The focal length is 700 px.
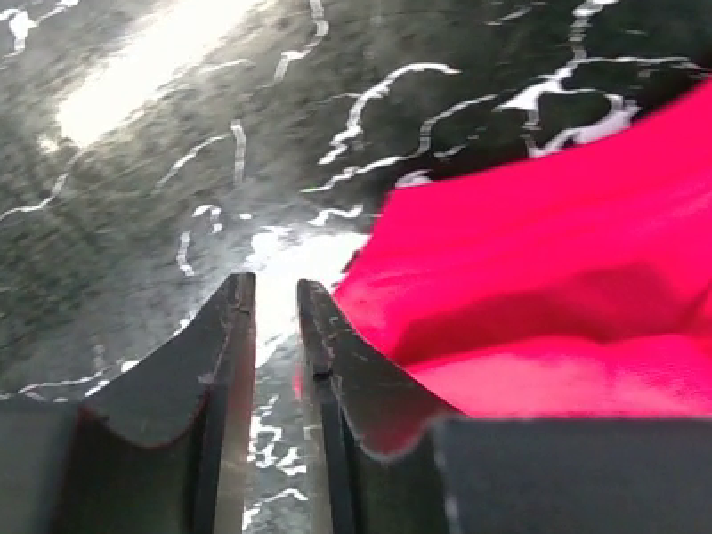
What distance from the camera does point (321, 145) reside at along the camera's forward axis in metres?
0.179

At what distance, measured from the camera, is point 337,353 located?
0.104m

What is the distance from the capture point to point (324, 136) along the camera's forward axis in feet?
0.585

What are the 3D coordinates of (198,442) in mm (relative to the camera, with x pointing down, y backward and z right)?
(16, -66, -15)

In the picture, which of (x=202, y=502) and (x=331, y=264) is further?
(x=331, y=264)

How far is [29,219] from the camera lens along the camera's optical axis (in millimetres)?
195

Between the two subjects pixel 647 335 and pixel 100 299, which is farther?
pixel 100 299

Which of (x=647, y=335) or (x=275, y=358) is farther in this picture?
(x=275, y=358)

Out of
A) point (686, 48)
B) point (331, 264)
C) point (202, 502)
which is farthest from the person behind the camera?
point (331, 264)

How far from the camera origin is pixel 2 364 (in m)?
0.216

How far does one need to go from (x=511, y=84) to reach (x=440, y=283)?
0.052 metres

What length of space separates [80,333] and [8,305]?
25 millimetres

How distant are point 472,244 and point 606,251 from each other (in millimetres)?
31

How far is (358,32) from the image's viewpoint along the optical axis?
16.7 centimetres

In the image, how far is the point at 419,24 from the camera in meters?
0.166

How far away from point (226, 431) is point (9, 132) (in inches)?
5.62

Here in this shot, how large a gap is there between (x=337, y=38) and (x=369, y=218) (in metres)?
0.048

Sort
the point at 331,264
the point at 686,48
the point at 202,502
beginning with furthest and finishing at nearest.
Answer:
the point at 331,264 > the point at 686,48 > the point at 202,502

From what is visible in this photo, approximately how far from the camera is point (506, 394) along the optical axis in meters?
0.170

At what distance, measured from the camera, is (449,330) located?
17.9 centimetres

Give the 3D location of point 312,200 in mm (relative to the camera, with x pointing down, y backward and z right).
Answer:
(-18, -185, -12)

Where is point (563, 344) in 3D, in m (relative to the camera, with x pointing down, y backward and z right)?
(0.018, -0.170, 0.048)

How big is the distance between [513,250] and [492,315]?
0.058 feet
